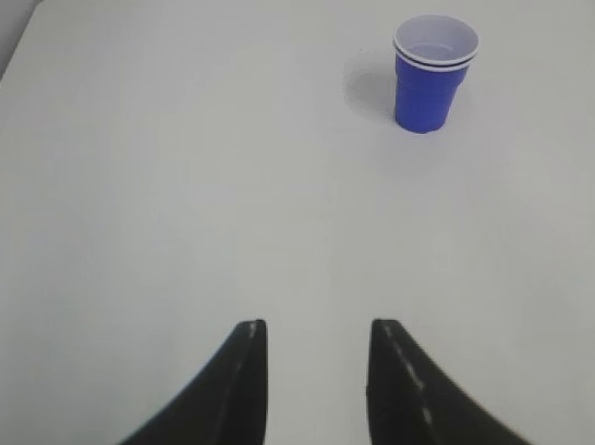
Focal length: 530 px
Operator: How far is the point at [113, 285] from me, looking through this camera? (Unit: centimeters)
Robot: 41.1 centimeters.
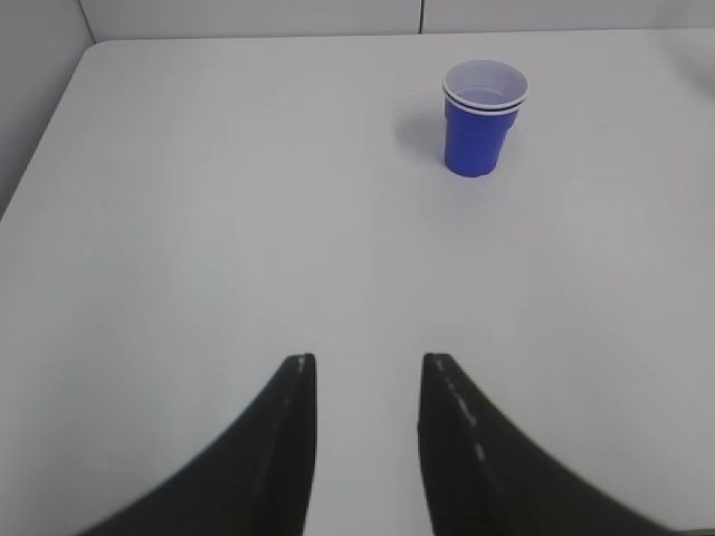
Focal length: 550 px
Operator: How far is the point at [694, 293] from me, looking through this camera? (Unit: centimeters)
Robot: 43.5 centimeters.
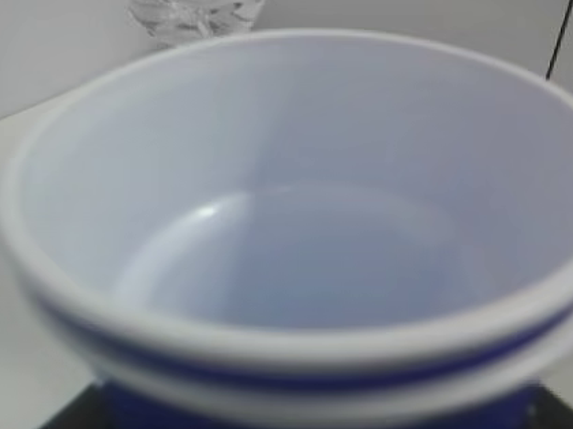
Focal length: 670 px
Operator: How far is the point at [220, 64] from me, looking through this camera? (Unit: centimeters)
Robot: 10.9 centimeters.
